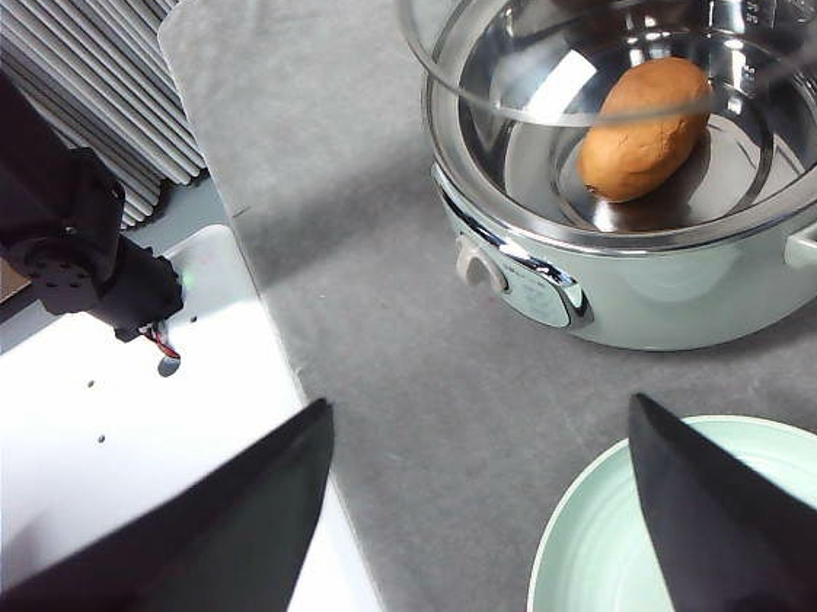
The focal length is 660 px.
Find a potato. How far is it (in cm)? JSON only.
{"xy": [641, 130], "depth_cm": 35.5}
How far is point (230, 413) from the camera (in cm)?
46.3
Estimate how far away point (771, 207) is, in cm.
27.7
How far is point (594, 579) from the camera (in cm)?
34.5
